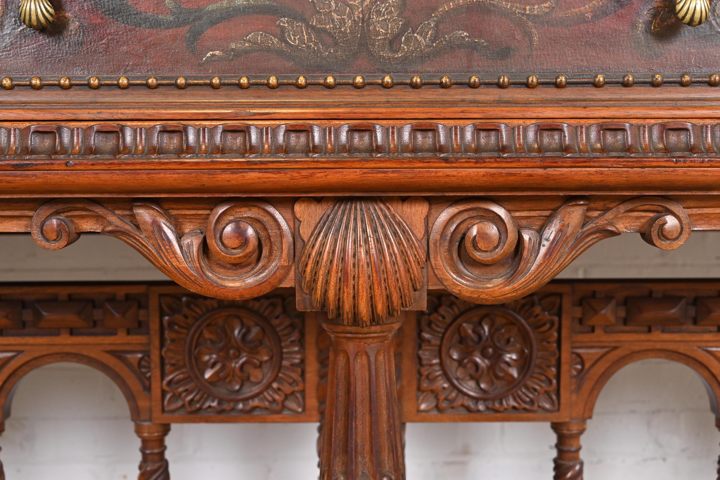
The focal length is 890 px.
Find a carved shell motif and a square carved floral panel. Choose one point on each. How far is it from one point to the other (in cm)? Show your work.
Carved shell motif: pixel (362, 262), depth ≈ 60.9 cm
Square carved floral panel: pixel (230, 357), depth ≈ 88.2 cm
Difference in the image plane ≈ 16.5 cm
Depth difference = 88.2 - 60.9 = 27.3 cm
Straight-line distance = sqrt(difference in the image plane^2 + depth difference^2) = sqrt(16.5^2 + 27.3^2) = 31.9 cm
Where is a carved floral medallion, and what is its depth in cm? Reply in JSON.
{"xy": [489, 355], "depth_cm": 89.5}
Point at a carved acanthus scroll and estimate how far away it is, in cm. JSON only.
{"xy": [191, 255], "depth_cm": 62.2}
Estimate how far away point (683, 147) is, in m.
0.60
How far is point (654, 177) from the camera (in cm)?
59.7
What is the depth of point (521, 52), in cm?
61.5
